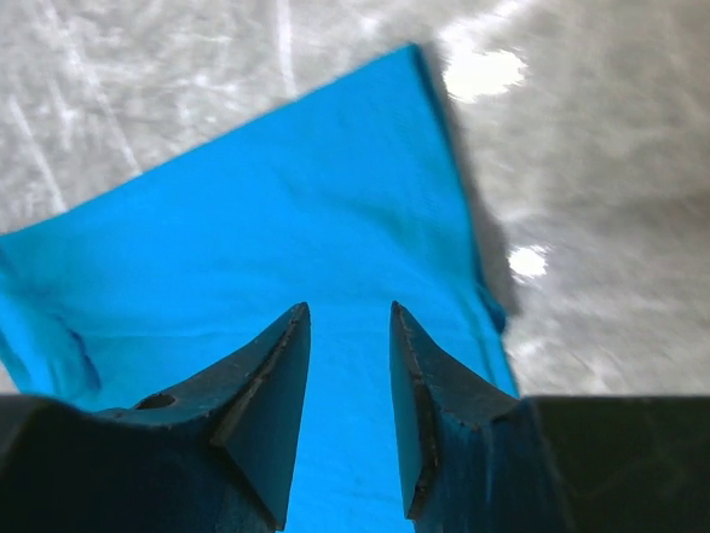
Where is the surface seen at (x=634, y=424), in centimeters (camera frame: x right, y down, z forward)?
(1.9, 1.1, 3.2)

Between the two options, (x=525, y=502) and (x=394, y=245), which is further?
(x=394, y=245)

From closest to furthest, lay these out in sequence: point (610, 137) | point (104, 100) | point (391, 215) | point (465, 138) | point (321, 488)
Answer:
point (610, 137) → point (465, 138) → point (391, 215) → point (104, 100) → point (321, 488)

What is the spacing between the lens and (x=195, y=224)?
10.88 inches

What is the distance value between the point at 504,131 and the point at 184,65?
166mm

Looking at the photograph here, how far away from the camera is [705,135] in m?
0.14

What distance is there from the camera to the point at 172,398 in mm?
78

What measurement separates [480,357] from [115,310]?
11.45 inches

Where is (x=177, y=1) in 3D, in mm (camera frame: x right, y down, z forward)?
(-86, -127, 226)

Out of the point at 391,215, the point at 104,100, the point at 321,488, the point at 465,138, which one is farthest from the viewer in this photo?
the point at 321,488

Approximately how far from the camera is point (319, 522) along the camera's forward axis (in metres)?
0.34

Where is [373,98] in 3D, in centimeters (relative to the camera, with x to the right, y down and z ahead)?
(0.7, -6.5, 18.3)

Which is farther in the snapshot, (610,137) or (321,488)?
(321,488)

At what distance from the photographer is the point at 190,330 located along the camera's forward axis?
32.7 centimetres

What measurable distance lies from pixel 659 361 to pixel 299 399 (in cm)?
13.2

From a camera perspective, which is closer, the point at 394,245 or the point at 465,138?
the point at 465,138

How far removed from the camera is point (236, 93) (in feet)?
0.75

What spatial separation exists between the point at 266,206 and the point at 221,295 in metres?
0.08

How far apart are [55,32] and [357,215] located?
0.756 ft

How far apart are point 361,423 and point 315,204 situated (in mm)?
128

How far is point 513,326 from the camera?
197mm

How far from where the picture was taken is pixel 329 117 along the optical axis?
19.8 cm

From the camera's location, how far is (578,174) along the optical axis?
160 mm
